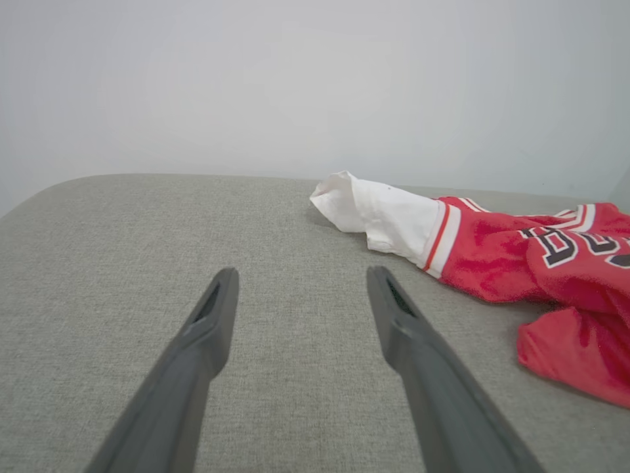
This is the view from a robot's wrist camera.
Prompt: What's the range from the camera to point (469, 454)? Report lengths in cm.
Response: Approximately 5.6 centimeters.

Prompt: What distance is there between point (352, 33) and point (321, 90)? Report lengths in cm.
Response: Approximately 8.8 centimeters.

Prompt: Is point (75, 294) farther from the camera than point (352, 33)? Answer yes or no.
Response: No.

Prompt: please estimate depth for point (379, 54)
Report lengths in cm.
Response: Approximately 47.2 centimeters.

